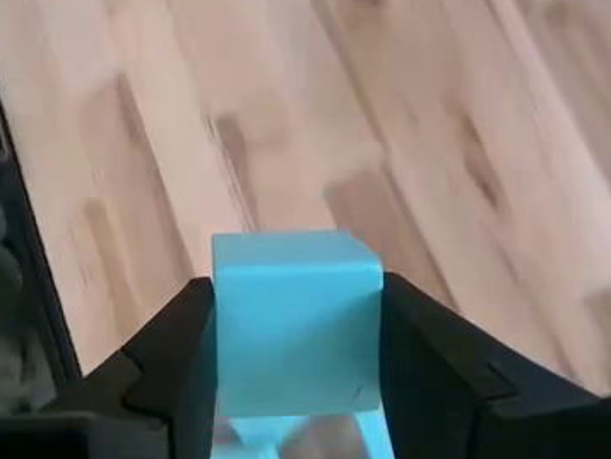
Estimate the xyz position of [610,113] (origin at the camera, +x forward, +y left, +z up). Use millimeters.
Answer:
(293, -150, 58)

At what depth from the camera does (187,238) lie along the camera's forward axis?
0.329 m

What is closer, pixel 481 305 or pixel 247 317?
pixel 247 317

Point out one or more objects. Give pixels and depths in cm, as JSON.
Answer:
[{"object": "teal block", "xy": [295, 326], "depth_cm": 9.7}]

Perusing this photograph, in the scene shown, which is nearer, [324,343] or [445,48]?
[324,343]

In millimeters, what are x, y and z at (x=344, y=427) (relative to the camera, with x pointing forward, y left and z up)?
(315, -20, -109)

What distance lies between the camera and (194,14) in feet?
1.096

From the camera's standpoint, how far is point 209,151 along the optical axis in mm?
329

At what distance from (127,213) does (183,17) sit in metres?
0.127

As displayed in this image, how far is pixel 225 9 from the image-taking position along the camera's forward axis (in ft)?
1.085

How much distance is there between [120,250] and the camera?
1.102 feet

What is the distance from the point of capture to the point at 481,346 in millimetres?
79

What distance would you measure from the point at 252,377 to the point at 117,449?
56mm

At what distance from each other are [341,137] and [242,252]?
220 mm

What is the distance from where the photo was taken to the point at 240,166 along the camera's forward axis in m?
0.325

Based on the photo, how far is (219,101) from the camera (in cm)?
32.9

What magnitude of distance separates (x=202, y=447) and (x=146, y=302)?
26.3 centimetres

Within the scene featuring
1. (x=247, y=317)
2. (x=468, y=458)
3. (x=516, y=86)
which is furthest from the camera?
(x=516, y=86)
